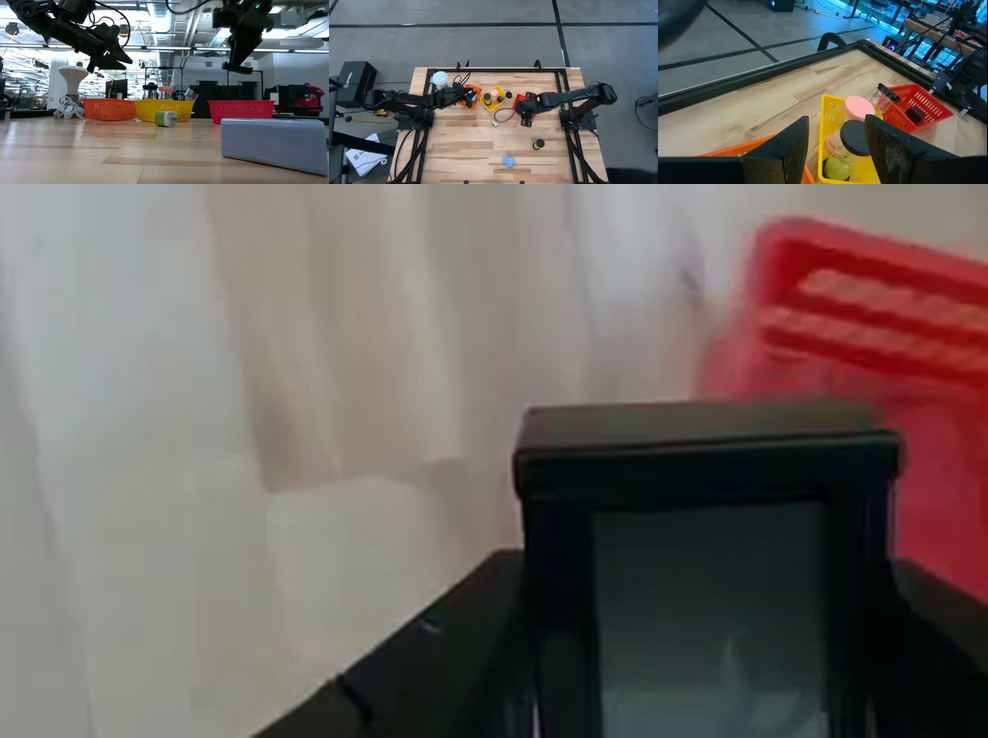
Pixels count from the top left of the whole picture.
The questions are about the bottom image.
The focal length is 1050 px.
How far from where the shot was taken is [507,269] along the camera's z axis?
0.767 feet

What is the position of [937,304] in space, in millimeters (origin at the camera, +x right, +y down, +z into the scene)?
(86, -30, 194)

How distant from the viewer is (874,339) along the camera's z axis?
218 mm

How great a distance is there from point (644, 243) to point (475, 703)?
178mm

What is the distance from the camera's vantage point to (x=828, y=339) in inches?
8.75

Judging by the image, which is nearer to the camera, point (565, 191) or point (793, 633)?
point (793, 633)

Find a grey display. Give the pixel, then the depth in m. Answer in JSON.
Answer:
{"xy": [706, 682], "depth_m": 0.094}

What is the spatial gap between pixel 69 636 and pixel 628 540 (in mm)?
172

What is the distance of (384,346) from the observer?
232 mm

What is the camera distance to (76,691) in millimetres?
230

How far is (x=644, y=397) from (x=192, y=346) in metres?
0.099

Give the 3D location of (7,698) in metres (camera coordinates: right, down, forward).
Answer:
(-0.099, 0.049, 0.229)

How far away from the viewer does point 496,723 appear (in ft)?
0.270

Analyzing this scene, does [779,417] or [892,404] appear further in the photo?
[892,404]

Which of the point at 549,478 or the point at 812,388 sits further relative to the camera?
the point at 812,388

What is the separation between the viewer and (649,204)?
0.774 feet

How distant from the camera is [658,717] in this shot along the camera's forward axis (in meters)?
0.095

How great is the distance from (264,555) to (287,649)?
0.81 inches
